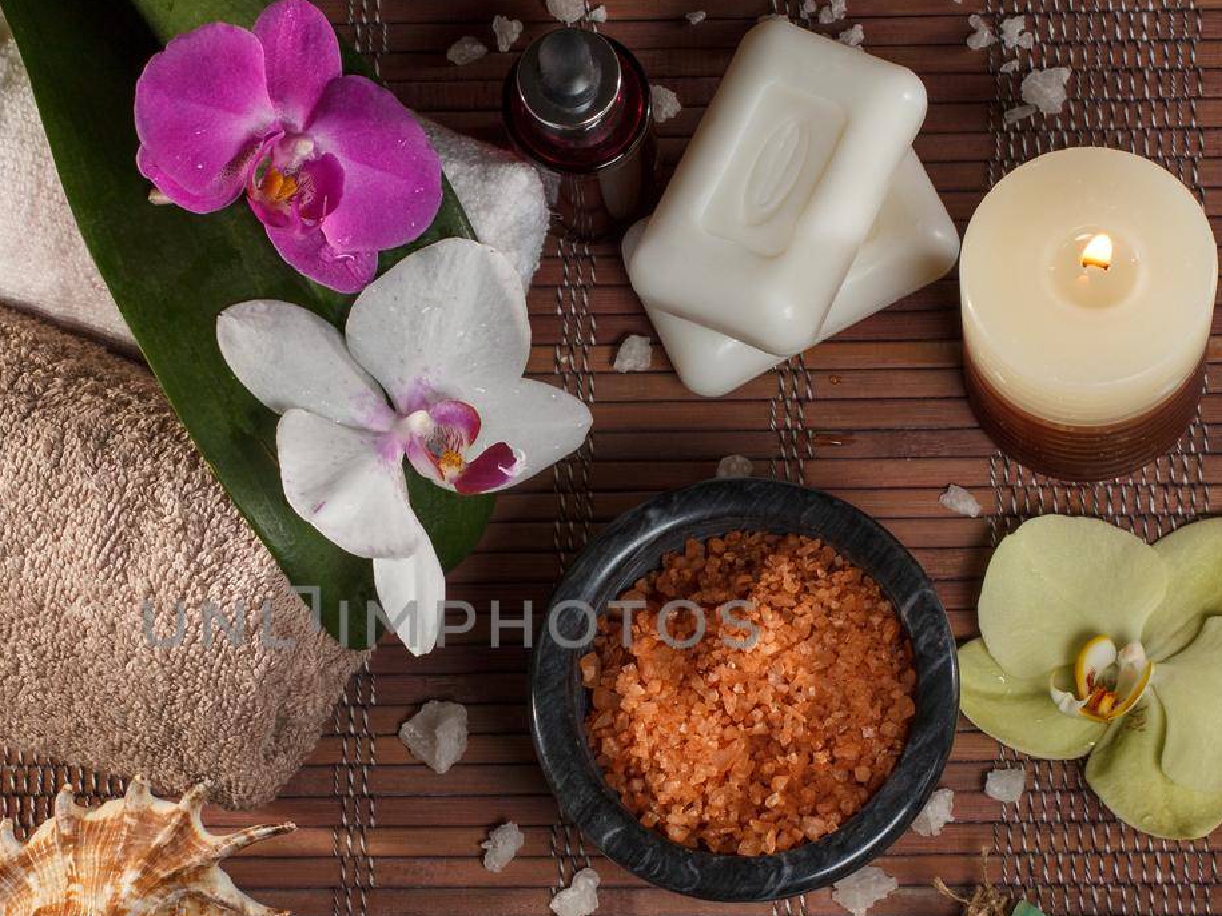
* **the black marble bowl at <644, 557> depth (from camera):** 0.478 m
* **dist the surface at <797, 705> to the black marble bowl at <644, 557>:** 0.050 m
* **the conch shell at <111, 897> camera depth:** 0.485 m
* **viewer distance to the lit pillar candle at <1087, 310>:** 0.465 m
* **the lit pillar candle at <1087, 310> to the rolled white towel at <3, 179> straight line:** 0.255 m
